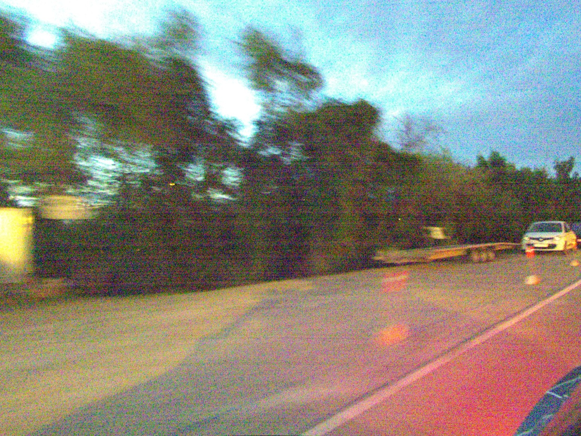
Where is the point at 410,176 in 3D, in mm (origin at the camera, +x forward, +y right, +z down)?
(14225, 4630, -1532)

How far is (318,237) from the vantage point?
13.2 meters

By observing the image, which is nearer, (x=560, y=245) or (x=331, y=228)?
(x=331, y=228)

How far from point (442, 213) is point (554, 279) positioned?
34.3 ft

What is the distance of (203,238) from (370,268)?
637 cm

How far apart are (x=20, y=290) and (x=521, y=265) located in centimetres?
1539

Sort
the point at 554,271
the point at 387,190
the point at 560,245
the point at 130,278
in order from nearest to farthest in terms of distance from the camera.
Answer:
the point at 130,278
the point at 554,271
the point at 387,190
the point at 560,245

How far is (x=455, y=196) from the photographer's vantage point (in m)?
17.6

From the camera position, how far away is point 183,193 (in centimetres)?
1093

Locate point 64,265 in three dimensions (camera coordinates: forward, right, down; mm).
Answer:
(14378, -9367, 1899)

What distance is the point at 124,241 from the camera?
42.1 ft

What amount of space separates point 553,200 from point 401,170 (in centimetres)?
1807

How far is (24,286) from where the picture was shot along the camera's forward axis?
9.94 m

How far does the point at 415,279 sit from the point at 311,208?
192 inches

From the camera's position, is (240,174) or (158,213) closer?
(158,213)

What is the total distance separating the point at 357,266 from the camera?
46.5 ft

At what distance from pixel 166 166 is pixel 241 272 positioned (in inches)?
170

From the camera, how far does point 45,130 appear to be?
6119mm

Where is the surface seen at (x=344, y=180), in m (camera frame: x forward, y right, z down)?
(11.98, 1.77, -1.18)

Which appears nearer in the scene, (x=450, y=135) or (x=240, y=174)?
(x=240, y=174)

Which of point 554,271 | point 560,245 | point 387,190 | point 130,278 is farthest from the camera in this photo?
point 560,245

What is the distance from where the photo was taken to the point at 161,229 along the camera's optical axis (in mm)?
11140

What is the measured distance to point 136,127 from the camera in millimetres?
7259
